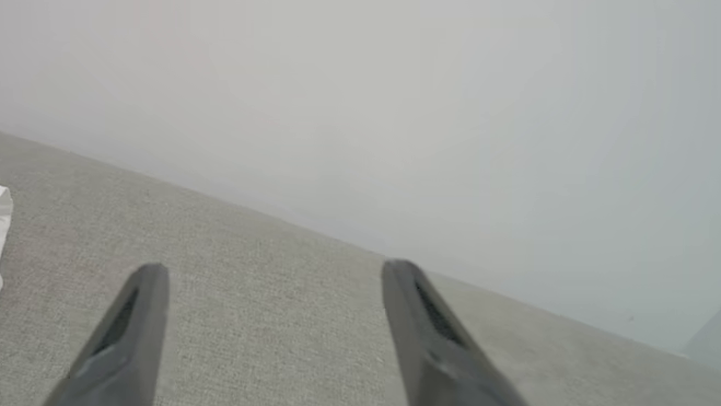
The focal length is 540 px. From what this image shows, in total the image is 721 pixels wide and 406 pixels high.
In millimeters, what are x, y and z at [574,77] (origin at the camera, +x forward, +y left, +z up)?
(659, -244, 146)

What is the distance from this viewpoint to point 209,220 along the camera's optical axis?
37.0 centimetres

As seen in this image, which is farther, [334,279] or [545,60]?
[545,60]

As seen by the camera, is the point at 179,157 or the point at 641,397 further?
the point at 179,157

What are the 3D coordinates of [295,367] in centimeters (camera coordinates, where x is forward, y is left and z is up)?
(28.3, 3.4, -8.7)

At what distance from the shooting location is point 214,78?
0.553 metres

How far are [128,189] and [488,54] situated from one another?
425 mm

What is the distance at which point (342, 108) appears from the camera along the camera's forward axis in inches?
23.95

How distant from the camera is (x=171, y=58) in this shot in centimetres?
53.3

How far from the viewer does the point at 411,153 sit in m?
0.658

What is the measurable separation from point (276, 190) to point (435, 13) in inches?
10.37

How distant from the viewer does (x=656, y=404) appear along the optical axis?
0.378m

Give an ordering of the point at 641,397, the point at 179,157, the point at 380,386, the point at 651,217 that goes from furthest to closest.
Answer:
the point at 651,217, the point at 179,157, the point at 641,397, the point at 380,386

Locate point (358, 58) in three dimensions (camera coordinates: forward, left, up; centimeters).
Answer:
(58.4, 0.3, 15.6)

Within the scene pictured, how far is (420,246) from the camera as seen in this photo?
72.7 cm

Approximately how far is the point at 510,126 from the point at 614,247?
25.9 cm

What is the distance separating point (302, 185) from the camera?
0.641m

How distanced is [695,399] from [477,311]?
15.7cm

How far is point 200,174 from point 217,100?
9.1cm

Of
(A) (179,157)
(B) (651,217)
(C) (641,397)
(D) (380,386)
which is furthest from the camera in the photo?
(B) (651,217)

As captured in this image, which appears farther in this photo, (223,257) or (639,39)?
(639,39)

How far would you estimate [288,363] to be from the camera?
28.4 centimetres

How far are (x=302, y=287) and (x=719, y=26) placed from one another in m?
0.614
